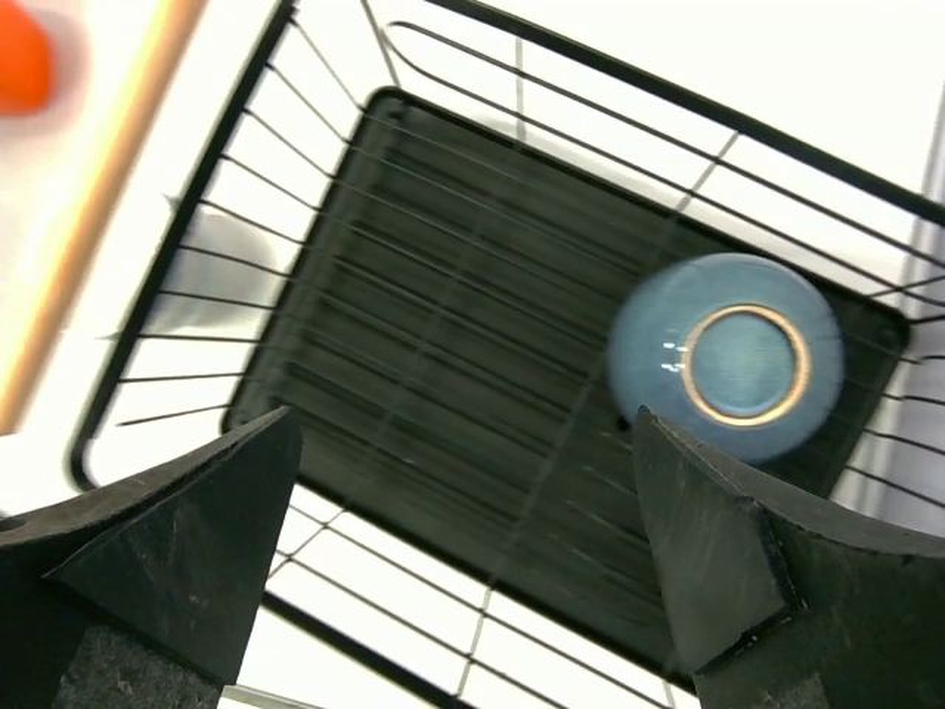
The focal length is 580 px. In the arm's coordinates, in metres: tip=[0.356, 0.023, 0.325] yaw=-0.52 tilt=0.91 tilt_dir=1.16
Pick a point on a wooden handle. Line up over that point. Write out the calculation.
Wooden handle: pixel (37, 318)
Going straight down, the gripper lands at: (531, 389)
Gap right in the picture ≈ -0.202 m
Gap up in the picture ≈ 0.035 m
Picture right, in the arm's axes = (cos(yaw), sin(yaw)) = (cos(-0.52), sin(-0.52)) = (0.868, -0.497)
Picture up, in the arm's axes = (-sin(yaw), cos(yaw)) = (0.497, 0.868)
Move = gap right × picture right + gap up × picture up = -0.202 × (0.868, -0.497) + 0.035 × (0.497, 0.868) = (-0.158, 0.131) m
Goal = tip + move = (0.356, 0.023) + (-0.158, 0.131) = (0.198, 0.154) m
Distance to move = √((-0.158)² + 0.131²) = 0.205 m
Lined up already (within 0.02 m)? 0.205 ≥ 0.02, so no
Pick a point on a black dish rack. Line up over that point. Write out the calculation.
Black dish rack: pixel (461, 276)
Going straight down, the gripper lands at: (531, 389)
Gap right in the picture ≈ -0.052 m
Gap up in the picture ≈ 0.082 m
Picture right, in the arm's axes = (cos(yaw), sin(yaw)) = (cos(-0.52), sin(-0.52)) = (0.868, -0.497)
Picture up, in the arm's axes = (-sin(yaw), cos(yaw)) = (0.497, 0.868)
Move = gap right × picture right + gap up × picture up = -0.052 × (0.868, -0.497) + 0.082 × (0.497, 0.868) = (-0.004, 0.097) m
Goal = tip + move = (0.356, 0.023) + (-0.004, 0.097) = (0.352, 0.120) m
Distance to move = √((-0.004)² + 0.097²) = 0.097 m
Lined up already (within 0.02 m)? 0.097 ≥ 0.02, so no
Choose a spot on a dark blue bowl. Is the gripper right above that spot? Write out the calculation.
Dark blue bowl: pixel (727, 343)
Going straight down, the gripper lands at: (531, 389)
Gap right in the picture ≈ 0.113 m
Gap up in the picture ≈ 0.029 m
Picture right, in the arm's axes = (cos(yaw), sin(yaw)) = (cos(-0.52), sin(-0.52)) = (0.868, -0.497)
Picture up, in the arm's axes = (-sin(yaw), cos(yaw)) = (0.497, 0.868)
Move = gap right × picture right + gap up × picture up = 0.113 × (0.868, -0.497) + 0.029 × (0.497, 0.868) = (0.112, -0.031) m
Goal = tip + move = (0.356, 0.023) + (0.112, -0.031) = (0.468, -0.008) m
Distance to move = √(0.112² + (-0.031)²) = 0.116 m
Lined up (within 0.02 m)? 0.116 ≥ 0.02, so no
